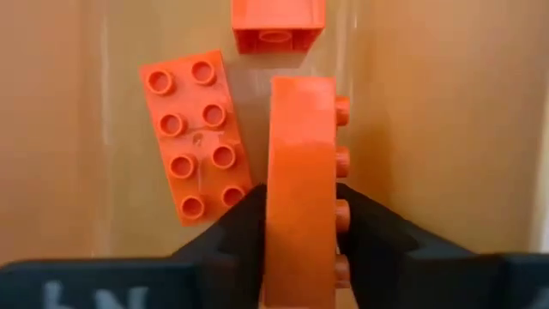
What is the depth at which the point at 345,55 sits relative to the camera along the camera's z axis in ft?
0.407

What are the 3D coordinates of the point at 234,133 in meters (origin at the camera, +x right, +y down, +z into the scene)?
(-0.016, -0.008, 0.108)

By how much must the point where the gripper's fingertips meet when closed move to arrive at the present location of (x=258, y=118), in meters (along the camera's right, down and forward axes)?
(-0.019, -0.034, 0.015)

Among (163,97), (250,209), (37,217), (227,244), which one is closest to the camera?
(227,244)

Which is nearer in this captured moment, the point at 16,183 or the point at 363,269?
the point at 363,269

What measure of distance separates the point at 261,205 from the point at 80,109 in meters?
0.099

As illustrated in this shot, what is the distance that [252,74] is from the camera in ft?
0.408

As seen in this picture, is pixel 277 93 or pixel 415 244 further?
pixel 277 93

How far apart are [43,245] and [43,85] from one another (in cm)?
7.4

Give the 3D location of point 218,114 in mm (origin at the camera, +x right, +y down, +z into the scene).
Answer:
(-23, -15, 107)

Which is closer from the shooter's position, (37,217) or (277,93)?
(277,93)

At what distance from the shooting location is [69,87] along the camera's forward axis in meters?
0.122

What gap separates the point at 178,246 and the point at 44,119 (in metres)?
0.084

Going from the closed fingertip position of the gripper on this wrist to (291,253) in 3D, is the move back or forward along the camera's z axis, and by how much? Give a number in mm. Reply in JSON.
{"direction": "back", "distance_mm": 31}

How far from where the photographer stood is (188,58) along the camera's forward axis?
0.104m

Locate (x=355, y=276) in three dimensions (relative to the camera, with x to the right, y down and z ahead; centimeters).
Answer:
(2.4, 3.8, 8.5)

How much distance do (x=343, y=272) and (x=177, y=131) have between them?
7.4cm

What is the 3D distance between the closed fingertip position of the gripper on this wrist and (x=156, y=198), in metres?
0.069

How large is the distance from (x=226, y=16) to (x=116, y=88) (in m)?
0.059

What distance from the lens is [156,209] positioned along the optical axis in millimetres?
127

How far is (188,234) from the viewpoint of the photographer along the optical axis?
0.127 metres

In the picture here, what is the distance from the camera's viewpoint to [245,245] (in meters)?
0.063

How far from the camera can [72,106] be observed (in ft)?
0.404

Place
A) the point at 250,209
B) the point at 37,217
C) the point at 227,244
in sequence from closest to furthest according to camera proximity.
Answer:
the point at 227,244
the point at 250,209
the point at 37,217

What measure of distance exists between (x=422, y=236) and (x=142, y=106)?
0.120m

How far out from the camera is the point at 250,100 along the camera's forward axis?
0.124 meters

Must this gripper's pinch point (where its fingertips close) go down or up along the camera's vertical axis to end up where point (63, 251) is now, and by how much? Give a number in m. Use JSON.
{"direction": "down", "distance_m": 0.027}
